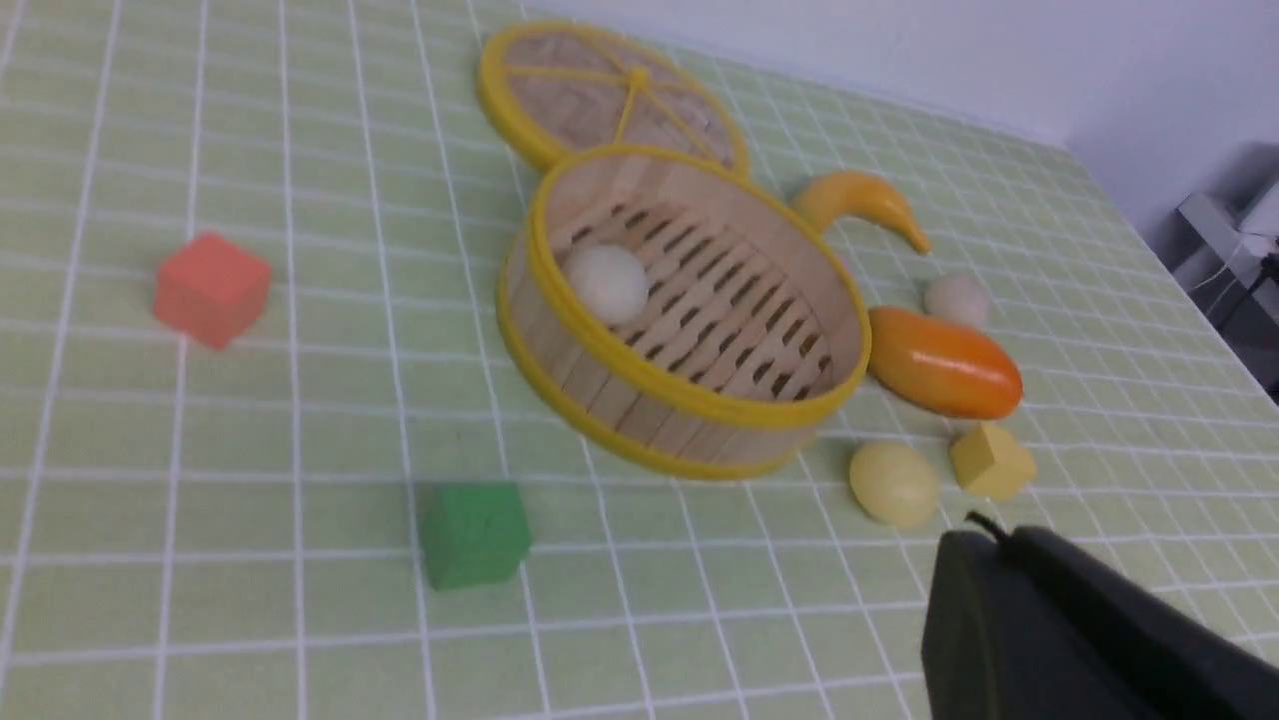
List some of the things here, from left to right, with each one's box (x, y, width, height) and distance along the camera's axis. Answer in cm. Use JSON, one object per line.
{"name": "red block", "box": [154, 232, 117, 118], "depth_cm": 39.9}
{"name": "green block", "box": [420, 482, 112, 108], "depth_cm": 37.5}
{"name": "brown basket lid", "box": [479, 22, 268, 152], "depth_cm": 66.2}
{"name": "brown basket", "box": [499, 146, 370, 331], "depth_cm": 55.9}
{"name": "white ball", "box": [563, 245, 86, 81], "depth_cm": 48.3}
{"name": "yellow banana", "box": [790, 171, 141, 84], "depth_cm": 76.0}
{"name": "beige round object", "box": [849, 442, 91, 86], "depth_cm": 51.9}
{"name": "orange oblong object", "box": [868, 306, 155, 114], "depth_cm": 59.6}
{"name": "white ball", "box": [924, 274, 66, 55], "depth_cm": 70.9}
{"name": "yellow block", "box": [949, 422, 87, 78], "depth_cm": 56.8}

